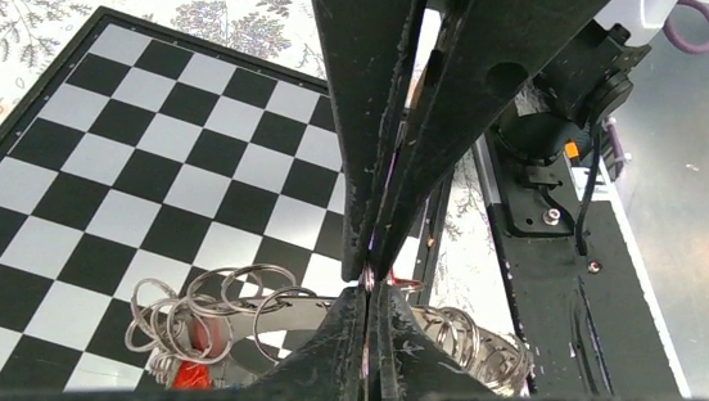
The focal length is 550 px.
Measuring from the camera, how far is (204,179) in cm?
39.8

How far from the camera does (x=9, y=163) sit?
0.377m

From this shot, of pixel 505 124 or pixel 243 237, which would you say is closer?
pixel 243 237

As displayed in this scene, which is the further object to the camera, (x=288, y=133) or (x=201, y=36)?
(x=201, y=36)

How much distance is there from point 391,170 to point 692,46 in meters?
0.671

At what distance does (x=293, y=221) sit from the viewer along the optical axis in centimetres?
39.3

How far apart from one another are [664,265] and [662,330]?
0.213 feet

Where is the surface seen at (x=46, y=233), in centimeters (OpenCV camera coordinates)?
(-19.4, 2.1, 35.6)

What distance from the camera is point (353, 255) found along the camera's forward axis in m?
0.143

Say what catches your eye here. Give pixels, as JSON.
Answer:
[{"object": "dark grey keyring", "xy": [279, 345]}]

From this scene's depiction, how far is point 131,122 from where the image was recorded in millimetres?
414

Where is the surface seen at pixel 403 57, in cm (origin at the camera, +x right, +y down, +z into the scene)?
(0.9, -2.5, 10.0)

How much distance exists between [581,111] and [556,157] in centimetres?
9.7

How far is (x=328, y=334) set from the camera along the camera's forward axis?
10.3 centimetres

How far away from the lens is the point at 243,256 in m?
0.371

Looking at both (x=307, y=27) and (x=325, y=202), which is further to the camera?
(x=307, y=27)

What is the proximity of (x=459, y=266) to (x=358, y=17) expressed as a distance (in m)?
0.348

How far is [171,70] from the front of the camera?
44.8 cm
